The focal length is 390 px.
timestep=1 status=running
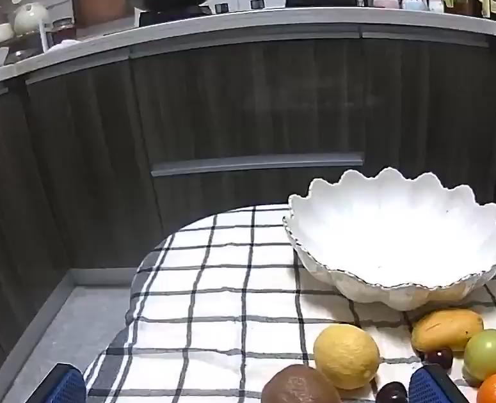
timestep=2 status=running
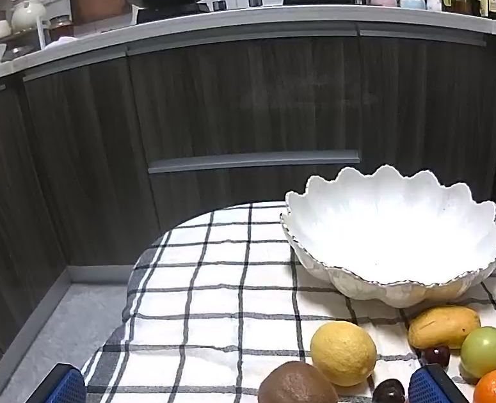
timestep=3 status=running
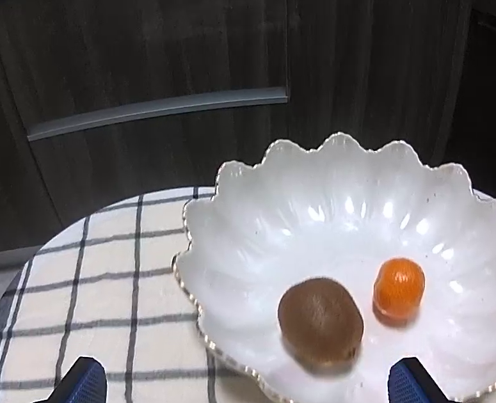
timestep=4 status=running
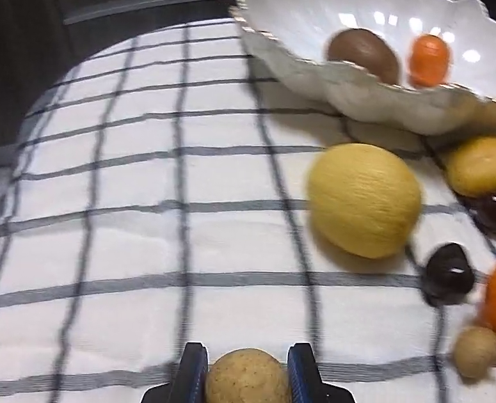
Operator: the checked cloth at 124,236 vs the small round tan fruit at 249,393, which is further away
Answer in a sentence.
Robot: Of the checked cloth at 124,236 and the small round tan fruit at 249,393, the one sitting further away is the checked cloth.
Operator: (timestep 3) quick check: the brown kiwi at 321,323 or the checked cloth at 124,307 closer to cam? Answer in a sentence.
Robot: Out of the brown kiwi at 321,323 and the checked cloth at 124,307, closest to the camera is the brown kiwi.
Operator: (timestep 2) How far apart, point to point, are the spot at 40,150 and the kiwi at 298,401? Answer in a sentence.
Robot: The distance from the spot at 40,150 to the kiwi at 298,401 is 44.1 inches.
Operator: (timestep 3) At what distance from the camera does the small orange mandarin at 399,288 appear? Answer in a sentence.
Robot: From the lens, the small orange mandarin at 399,288 is about 10.6 inches away.
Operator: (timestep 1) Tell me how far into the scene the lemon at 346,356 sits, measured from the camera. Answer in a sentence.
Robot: The picture puts the lemon at 346,356 at a depth of 11.5 inches.
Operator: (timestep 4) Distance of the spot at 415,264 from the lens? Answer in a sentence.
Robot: The camera sees the spot at 415,264 at a depth of 7.6 inches.
